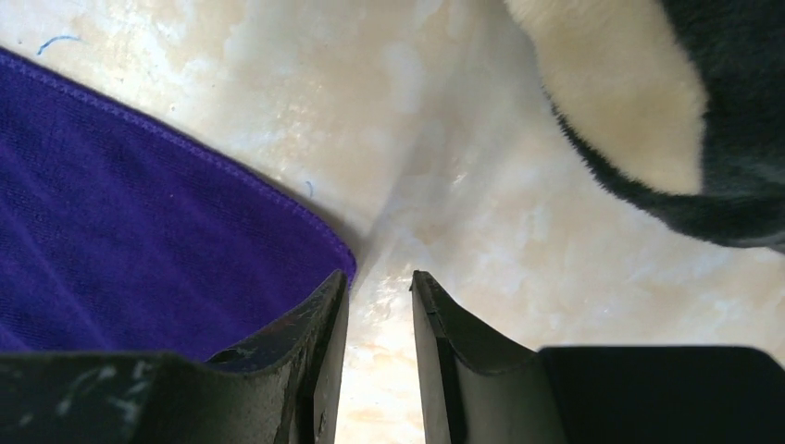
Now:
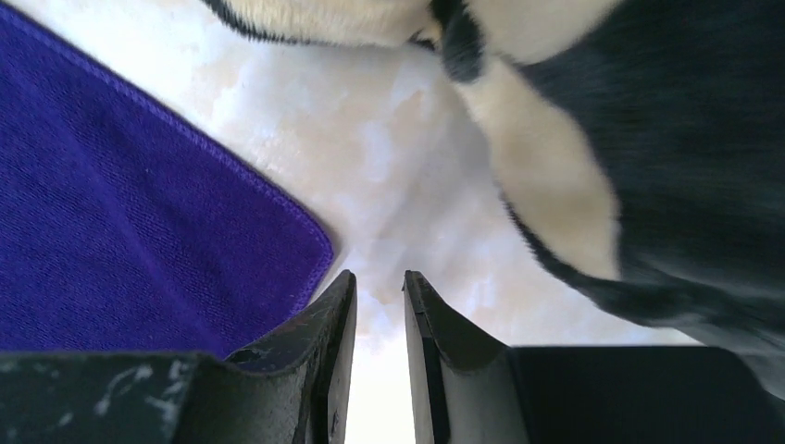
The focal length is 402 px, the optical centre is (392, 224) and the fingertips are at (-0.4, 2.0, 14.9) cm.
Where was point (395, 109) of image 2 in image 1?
[422, 27]
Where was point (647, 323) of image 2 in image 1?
[733, 242]
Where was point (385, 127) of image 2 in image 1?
[411, 50]
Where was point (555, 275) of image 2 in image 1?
[620, 195]
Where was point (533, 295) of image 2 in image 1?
[592, 221]
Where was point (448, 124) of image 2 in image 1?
[482, 35]
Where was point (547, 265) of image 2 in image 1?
[610, 185]
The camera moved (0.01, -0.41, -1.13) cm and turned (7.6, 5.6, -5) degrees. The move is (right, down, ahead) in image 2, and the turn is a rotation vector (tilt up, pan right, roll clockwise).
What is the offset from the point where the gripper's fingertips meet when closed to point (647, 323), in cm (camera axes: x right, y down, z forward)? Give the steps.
Match in image 1: (733, 242)
Lens distortion: small
Corrected for the turn = (733, 242) rotated by (-7.6, -5.6, 5) degrees = (671, 319)
Disparity in x = 671 − 647 = 24 px
Pixels from centre = 671 − 392 = 279 px
Depth = (focal length × move right − pixels from centre × move ahead) / disparity = (402 × 0.01 − 279 × (-1.13)) / 24 = (4.02 − (-315.27)) / 24 = 319.29 / 24 = 13.3 cm
Right of the camera = (x − centre x) × depth / focal length = (647 − 392) × 13.3 / 402 = 8.4 cm
Down from the camera = (y − centre y) × depth / focal length = (323 − 224) × 13.3 / 402 = 3.3 cm
From the fingertips = (right, down, depth) − fingertips = (8.4, 3.3, 13.3) − (-0.4, 2.0, 14.9) = (8.8, 1.3, -1.6) cm
Is that point where the fingertips would close? no
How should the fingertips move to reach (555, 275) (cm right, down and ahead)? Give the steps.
Match in image 1: (620, 195)
Lens distortion: small
Corrected for the turn = (620, 195) rotated by (-7.6, -5.6, 5) degrees = (570, 266)
Disparity in x = 570 − 555 = 15 px
Pixels from centre = 570 − 392 = 178 px
Depth = (focal length × move right − pixels from centre × move ahead) / disparity = (402 × 0.01 − 178 × (-1.13)) / 15 = (4.02 − (-201.14)) / 15 = 205.16 / 15 = 13.7 cm
Right of the camera = (x − centre x) × depth / focal length = (555 − 392) × 13.7 / 402 = 5.6 cm
Down from the camera = (y − centre y) × depth / focal length = (275 − 224) × 13.7 / 402 = 1.7 cm
From the fingertips = (right, down, depth) − fingertips = (5.6, 1.7, 13.7) − (-0.4, 2.0, 14.9) = (6.0, -0.3, -1.2) cm
Is that point where the fingertips would close? no
